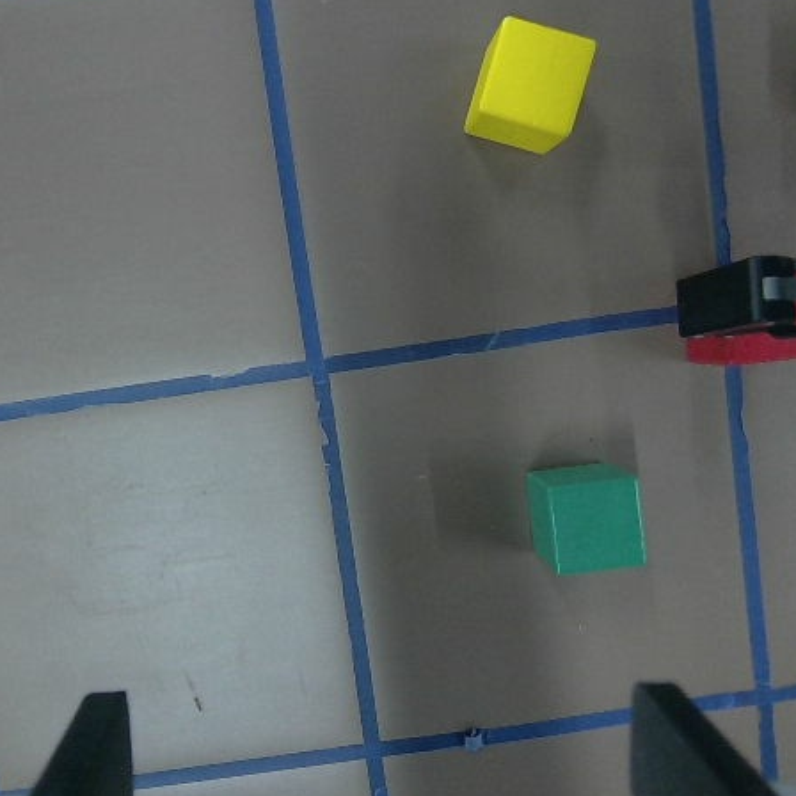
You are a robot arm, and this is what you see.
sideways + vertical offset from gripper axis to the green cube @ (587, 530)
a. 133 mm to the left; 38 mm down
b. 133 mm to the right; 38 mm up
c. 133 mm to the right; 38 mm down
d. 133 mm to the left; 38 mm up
c. 133 mm to the right; 38 mm down
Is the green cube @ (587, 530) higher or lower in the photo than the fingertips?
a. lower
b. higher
b. higher
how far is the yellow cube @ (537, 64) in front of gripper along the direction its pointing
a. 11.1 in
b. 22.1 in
a. 11.1 in
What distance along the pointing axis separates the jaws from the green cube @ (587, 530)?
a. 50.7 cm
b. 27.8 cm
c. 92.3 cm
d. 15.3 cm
b. 27.8 cm
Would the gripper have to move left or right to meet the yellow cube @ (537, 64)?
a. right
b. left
a. right
